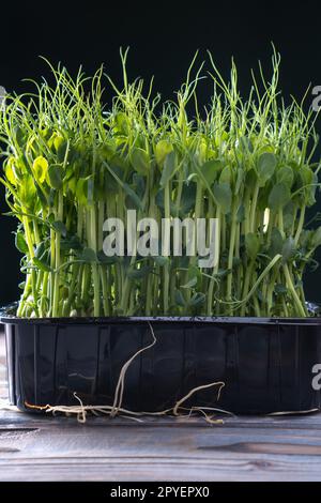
* **longest extent of the green leaf at (168, 168):** 20 millimetres
* **viewer distance to the green leaf at (168, 168):** 644 millimetres
